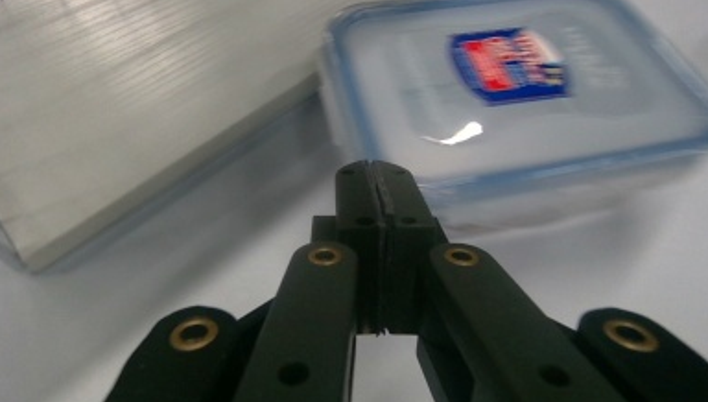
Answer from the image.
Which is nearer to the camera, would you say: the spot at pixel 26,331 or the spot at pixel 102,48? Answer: the spot at pixel 26,331
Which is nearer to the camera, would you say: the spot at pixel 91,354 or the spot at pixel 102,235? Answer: the spot at pixel 91,354
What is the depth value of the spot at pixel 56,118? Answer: 163 mm
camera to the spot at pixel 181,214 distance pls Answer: 157 mm
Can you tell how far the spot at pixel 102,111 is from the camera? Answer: 167 mm
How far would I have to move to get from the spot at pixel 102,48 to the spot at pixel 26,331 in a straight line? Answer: 131 mm
